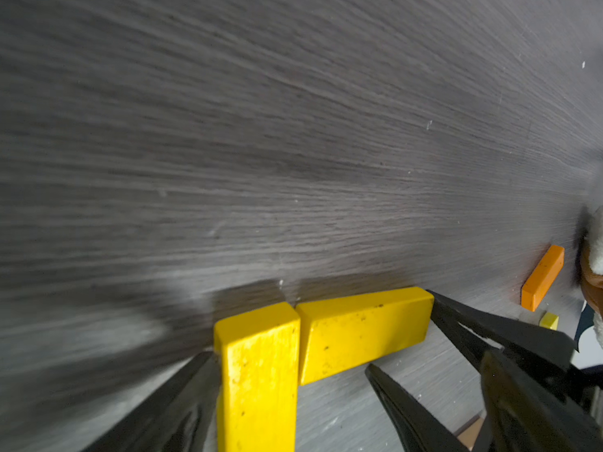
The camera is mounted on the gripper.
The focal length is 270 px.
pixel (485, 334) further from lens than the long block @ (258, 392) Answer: yes
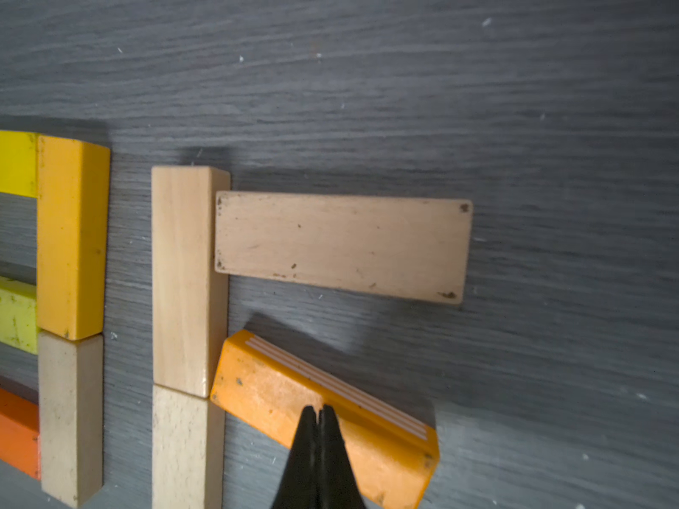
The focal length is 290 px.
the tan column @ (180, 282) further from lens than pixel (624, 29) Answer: yes
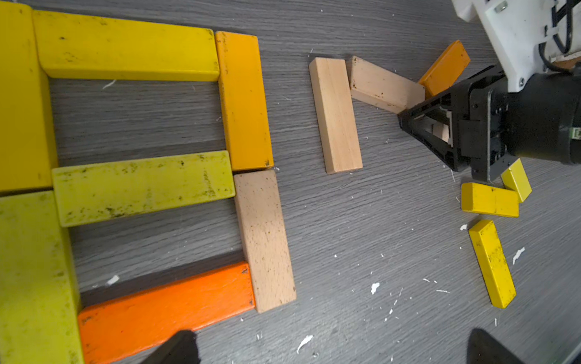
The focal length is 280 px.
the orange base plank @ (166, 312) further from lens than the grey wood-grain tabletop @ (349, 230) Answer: no
